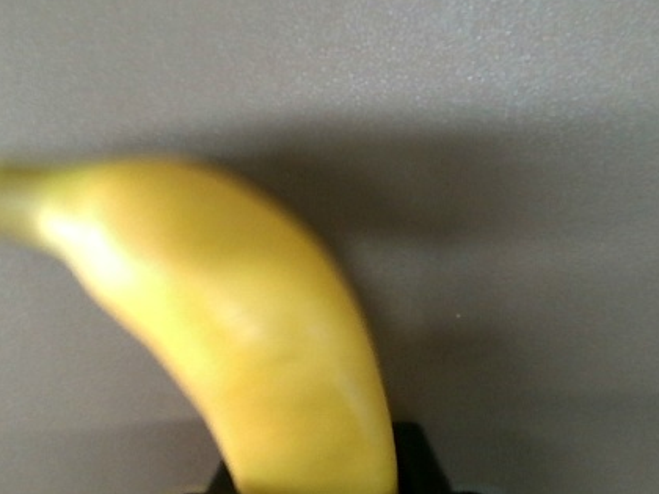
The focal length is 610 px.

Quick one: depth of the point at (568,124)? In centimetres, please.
12.8
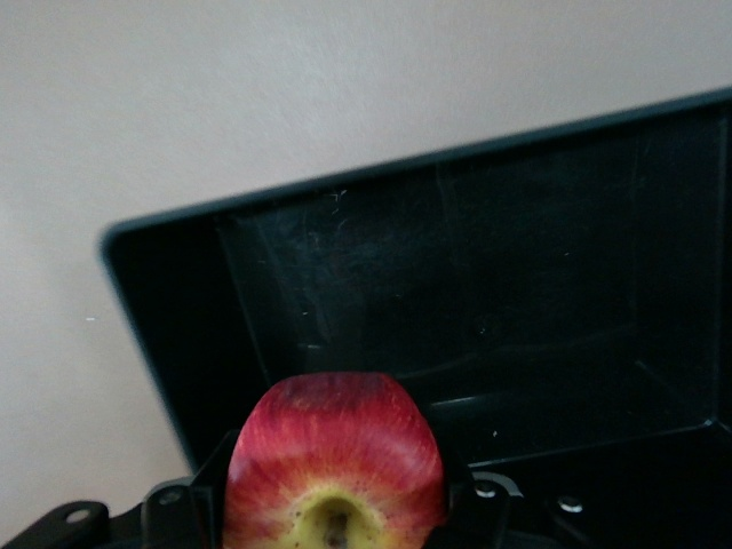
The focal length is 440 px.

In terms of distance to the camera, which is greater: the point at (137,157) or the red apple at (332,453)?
point at (137,157)
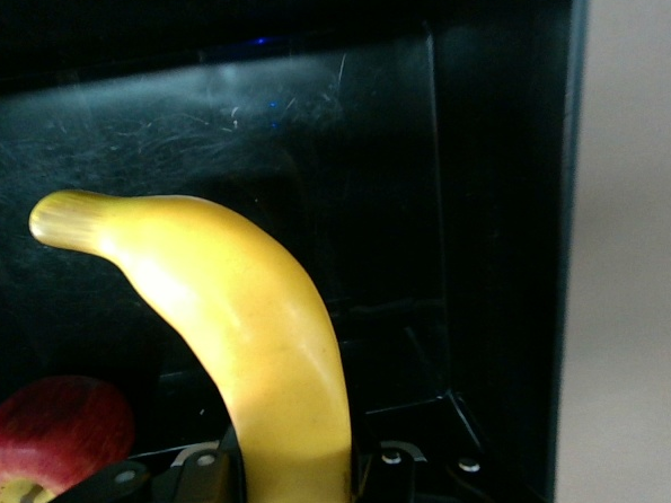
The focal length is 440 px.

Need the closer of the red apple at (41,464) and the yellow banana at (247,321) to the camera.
yellow banana
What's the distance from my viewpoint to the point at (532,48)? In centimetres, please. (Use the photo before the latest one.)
24.1
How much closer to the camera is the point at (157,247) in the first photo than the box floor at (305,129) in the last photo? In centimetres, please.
9.8
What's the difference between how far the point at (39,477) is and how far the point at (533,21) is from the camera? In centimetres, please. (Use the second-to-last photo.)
9.8
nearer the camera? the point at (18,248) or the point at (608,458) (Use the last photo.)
point at (18,248)
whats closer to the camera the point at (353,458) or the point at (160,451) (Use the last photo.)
point at (353,458)
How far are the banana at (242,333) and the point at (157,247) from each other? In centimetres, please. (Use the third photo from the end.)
2.2
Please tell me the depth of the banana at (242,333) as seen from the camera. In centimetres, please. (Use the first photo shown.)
11.2
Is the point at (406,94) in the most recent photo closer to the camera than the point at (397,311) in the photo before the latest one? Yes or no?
Yes
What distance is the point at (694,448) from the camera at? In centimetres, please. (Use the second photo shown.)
30.3
